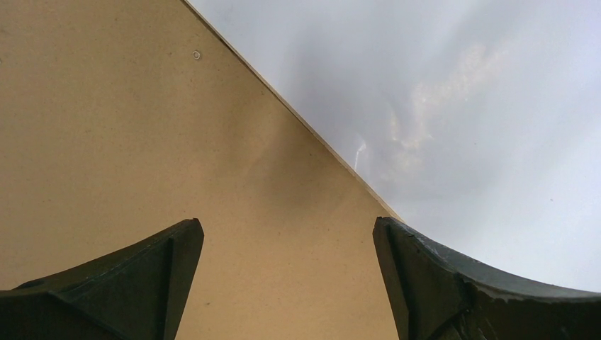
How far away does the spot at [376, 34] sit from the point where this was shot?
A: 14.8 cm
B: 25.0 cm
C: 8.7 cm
A

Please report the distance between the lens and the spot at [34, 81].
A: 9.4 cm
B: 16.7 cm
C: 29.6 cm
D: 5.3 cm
B

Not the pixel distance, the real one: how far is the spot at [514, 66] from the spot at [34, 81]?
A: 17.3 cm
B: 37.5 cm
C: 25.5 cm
C

